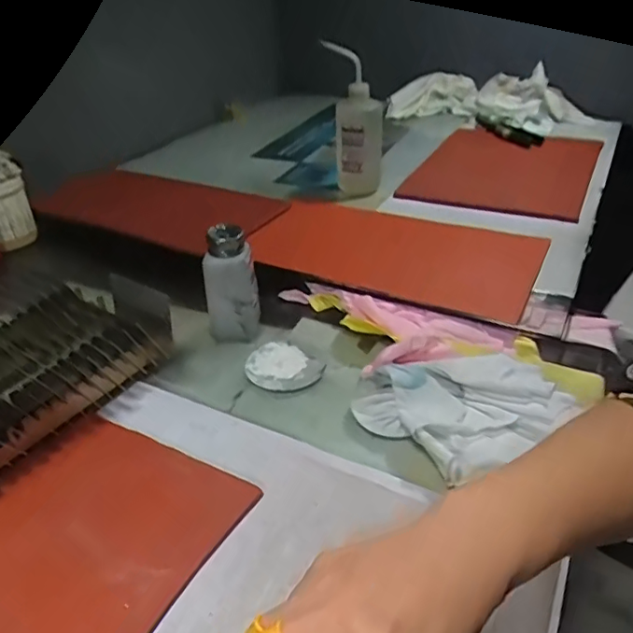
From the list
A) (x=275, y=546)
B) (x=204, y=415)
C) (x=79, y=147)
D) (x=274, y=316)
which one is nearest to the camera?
(x=275, y=546)

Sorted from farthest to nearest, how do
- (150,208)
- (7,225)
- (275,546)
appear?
1. (150,208)
2. (7,225)
3. (275,546)

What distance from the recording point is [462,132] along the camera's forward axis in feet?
4.275

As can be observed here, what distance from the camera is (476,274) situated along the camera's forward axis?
91.4 cm

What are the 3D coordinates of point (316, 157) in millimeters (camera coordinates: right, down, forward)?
(1, -351, 1235)

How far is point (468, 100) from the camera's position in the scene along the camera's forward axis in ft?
4.471

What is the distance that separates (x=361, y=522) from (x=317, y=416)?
0.129 meters

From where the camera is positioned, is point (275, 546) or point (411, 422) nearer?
point (275, 546)

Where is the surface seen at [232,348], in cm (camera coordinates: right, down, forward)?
(-9.6, 3.7, 64.3)

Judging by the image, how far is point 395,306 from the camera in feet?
2.152

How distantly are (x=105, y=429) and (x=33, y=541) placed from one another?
121 mm

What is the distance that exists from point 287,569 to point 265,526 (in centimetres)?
4.3

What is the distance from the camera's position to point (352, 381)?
59.8cm

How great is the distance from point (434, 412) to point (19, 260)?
75.1 centimetres

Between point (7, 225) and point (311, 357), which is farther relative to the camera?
point (7, 225)

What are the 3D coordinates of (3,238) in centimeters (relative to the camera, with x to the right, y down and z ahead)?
(-48.8, -12.2, 87.3)

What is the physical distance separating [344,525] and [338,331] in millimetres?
272

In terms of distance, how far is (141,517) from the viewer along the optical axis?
435mm

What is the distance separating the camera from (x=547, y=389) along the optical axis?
511mm

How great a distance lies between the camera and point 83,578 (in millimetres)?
395

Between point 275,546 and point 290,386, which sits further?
point 290,386

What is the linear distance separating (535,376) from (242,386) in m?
0.292

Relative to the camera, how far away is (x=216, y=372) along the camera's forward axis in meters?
0.621
